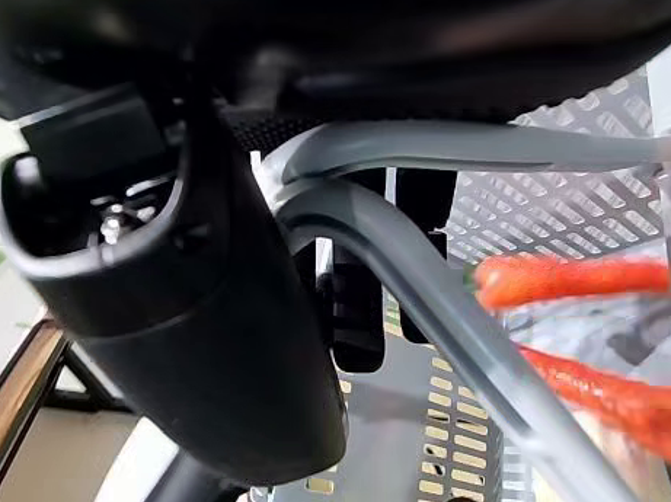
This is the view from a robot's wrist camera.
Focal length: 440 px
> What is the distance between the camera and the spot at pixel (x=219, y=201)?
5.6 cm
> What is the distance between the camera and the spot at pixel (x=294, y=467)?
8.5 cm
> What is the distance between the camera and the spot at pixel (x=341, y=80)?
5.6 cm
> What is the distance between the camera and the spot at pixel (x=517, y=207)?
31.6 cm
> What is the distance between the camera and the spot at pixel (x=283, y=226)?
7.9 cm
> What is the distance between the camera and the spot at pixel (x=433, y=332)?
8.8 cm
